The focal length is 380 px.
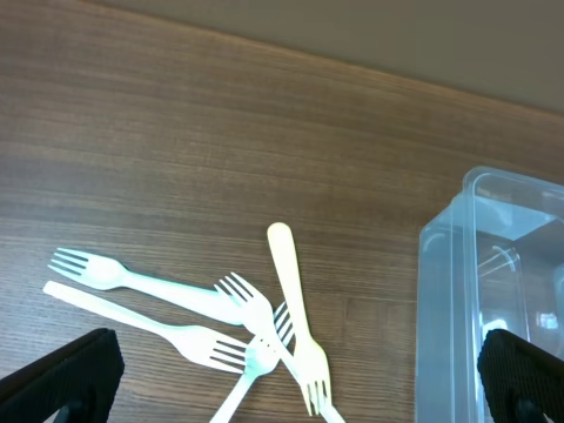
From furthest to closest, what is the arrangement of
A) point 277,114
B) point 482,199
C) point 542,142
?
point 542,142 > point 277,114 > point 482,199

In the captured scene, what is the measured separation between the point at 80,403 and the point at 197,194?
28.2 centimetres

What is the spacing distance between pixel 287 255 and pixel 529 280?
24.9 centimetres

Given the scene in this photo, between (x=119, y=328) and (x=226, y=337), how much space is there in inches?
3.23

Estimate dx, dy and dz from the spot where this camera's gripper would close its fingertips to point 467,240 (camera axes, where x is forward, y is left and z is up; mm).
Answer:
(178, -132, 13)

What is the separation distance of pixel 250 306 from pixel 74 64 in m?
0.304

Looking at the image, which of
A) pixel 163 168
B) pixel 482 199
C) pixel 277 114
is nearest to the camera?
pixel 482 199

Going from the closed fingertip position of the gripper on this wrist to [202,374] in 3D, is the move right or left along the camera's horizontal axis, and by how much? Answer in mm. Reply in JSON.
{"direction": "left", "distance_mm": 65}

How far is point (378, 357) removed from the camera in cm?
31.9

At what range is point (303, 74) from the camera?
438 millimetres

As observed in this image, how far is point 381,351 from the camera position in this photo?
0.321 m

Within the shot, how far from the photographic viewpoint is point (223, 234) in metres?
0.344

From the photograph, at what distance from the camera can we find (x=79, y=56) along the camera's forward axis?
0.401 metres

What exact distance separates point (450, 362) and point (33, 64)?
0.463m

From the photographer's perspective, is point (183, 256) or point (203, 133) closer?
point (183, 256)

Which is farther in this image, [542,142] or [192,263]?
[542,142]

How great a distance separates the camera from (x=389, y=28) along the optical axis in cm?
40.9

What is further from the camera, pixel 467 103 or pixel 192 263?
pixel 467 103

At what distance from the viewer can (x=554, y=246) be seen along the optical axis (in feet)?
1.138

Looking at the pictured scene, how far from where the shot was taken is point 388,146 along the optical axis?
41.4cm

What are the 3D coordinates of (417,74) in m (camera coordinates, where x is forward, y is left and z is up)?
(0.463, -0.168, 0.170)

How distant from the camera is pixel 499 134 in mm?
448

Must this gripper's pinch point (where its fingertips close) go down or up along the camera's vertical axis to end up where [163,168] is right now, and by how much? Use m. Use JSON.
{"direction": "up", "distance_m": 0.074}

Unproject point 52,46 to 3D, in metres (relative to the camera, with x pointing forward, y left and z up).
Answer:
(0.401, 0.235, 0.169)

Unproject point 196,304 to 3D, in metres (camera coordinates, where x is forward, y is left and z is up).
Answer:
(0.310, 0.068, -0.075)

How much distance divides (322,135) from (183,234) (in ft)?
0.580

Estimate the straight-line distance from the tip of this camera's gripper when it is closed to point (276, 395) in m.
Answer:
0.229
